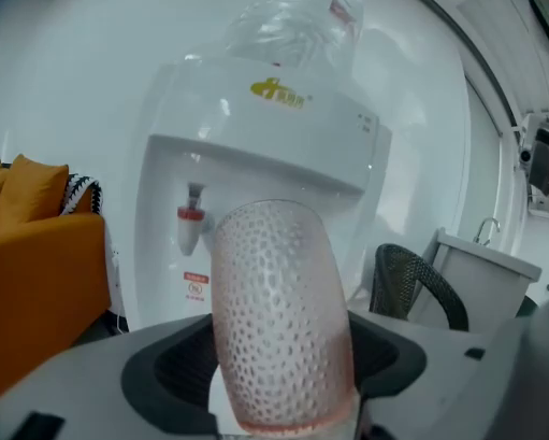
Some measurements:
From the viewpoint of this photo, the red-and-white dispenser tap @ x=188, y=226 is 13.6 centimetres away.
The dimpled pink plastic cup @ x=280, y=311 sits 5.3 centimetres from the camera.
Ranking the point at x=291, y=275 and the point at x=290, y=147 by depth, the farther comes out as the point at x=290, y=147.
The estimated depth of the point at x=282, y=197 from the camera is 17.0 centimetres.
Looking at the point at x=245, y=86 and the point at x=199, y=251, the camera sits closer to the point at x=245, y=86.
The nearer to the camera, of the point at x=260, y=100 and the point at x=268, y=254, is the point at x=268, y=254.
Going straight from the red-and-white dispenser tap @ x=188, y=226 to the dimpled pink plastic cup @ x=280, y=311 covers 11.7 centimetres.
